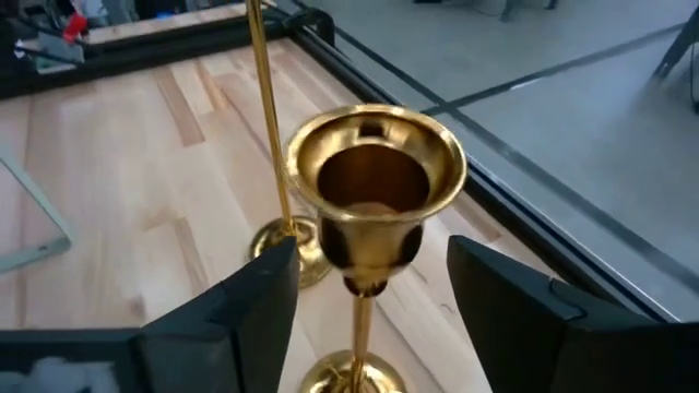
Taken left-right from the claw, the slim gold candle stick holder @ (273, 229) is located 70 millimeters left.
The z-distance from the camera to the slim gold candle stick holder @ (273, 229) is 289 millimeters.
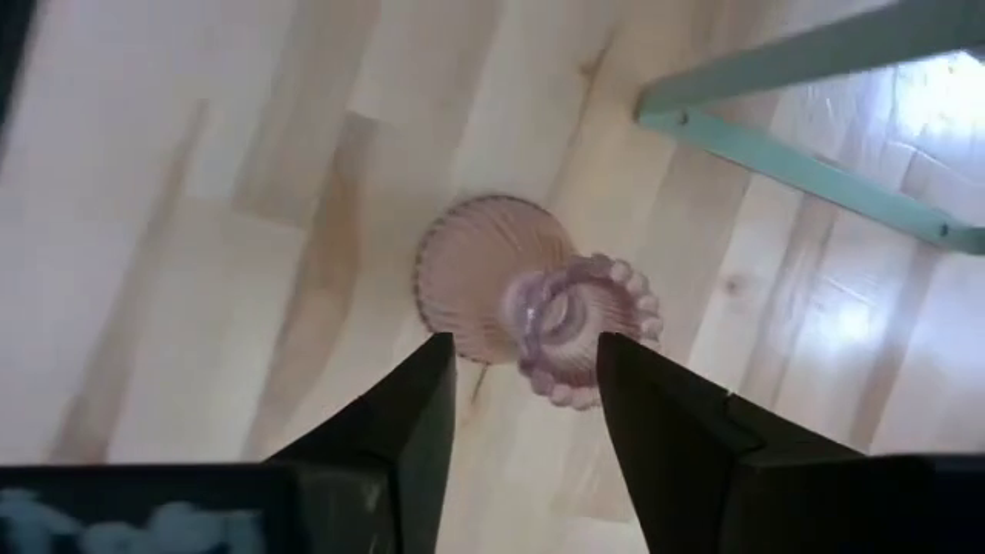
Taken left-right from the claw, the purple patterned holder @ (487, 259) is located 11 millimeters left.
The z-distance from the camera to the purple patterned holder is 202 millimeters.
